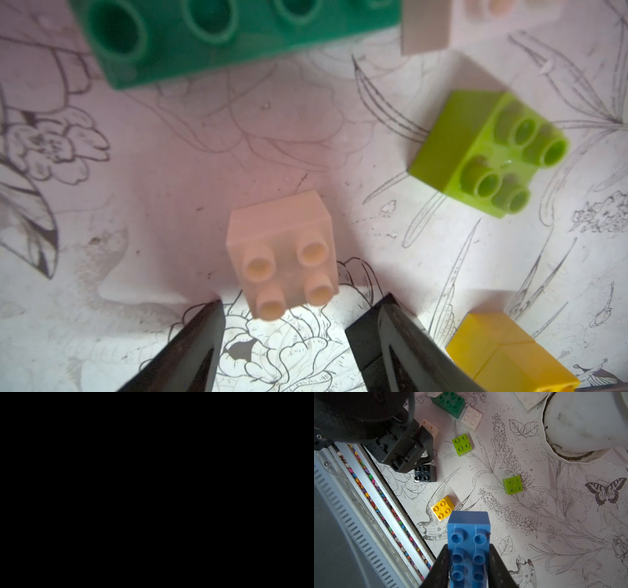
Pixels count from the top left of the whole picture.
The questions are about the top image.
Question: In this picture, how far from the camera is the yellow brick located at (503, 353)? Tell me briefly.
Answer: Roughly 11.5 centimeters from the viewpoint.

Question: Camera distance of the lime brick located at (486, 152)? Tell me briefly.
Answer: Estimated at 6.7 centimeters.

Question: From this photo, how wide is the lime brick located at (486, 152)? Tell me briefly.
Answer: My estimate is 3.7 centimeters.

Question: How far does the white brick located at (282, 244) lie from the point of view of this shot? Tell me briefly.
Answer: Maybe 6.5 centimeters.

